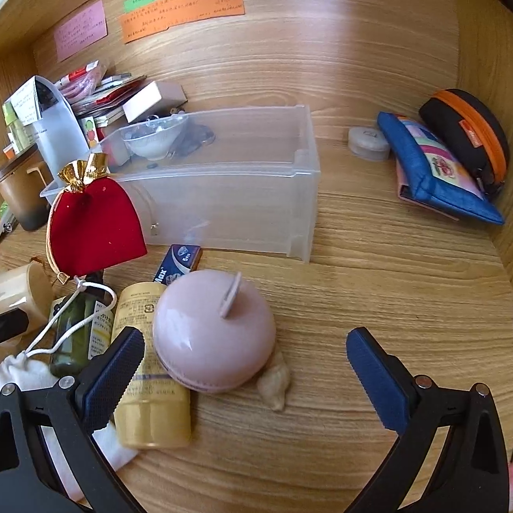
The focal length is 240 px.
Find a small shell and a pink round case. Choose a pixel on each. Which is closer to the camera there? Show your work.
Small shell: at (274, 383), depth ≈ 12.2 cm
Pink round case: at (209, 332), depth ≈ 9.9 cm
Depths: 9.9 < 12.2
Closer to the camera: pink round case
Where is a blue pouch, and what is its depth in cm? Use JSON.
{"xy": [434, 170], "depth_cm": 16.0}
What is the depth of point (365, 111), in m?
0.279
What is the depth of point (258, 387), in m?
0.123
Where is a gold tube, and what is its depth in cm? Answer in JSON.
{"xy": [146, 367], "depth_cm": 11.2}
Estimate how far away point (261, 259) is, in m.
0.188
